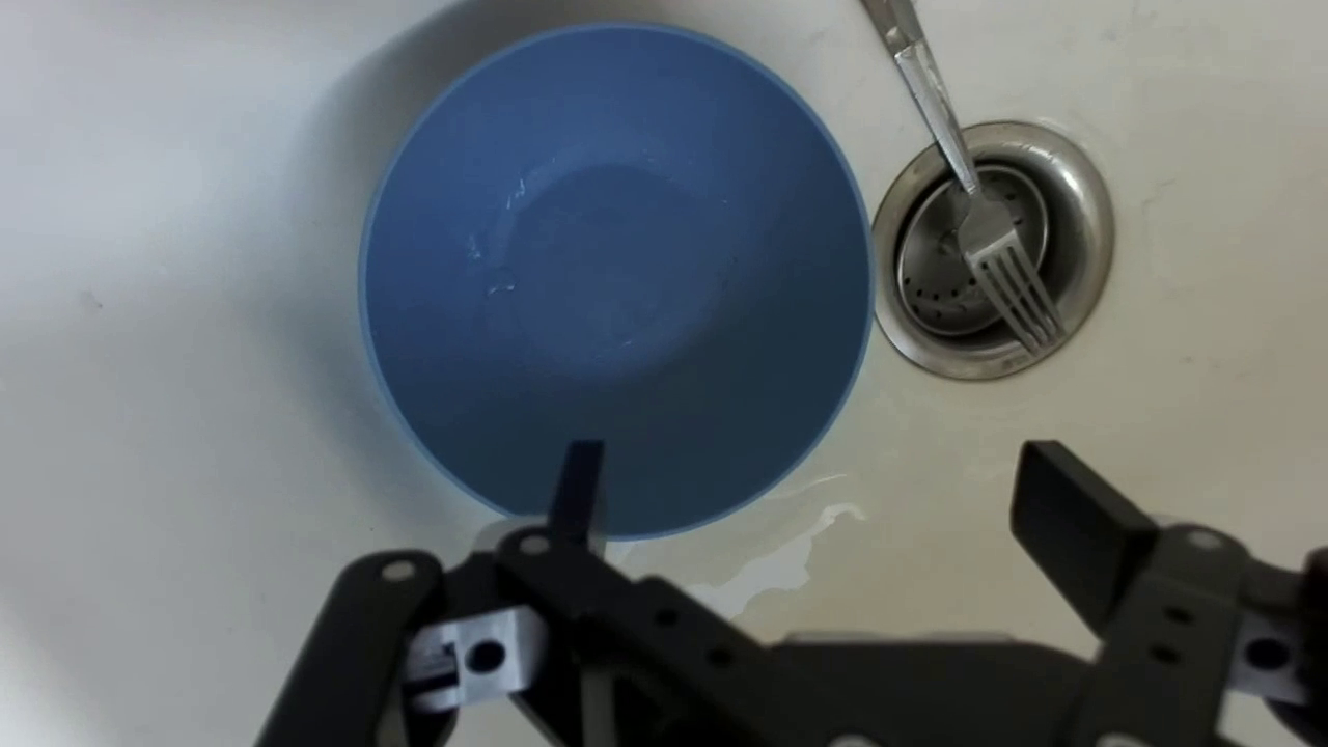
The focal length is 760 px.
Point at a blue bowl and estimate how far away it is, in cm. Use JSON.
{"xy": [623, 258], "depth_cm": 32.4}
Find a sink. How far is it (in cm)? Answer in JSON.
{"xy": [157, 467], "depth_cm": 33.0}
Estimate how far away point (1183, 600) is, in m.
0.09
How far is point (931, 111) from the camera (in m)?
0.32
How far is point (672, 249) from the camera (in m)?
0.33
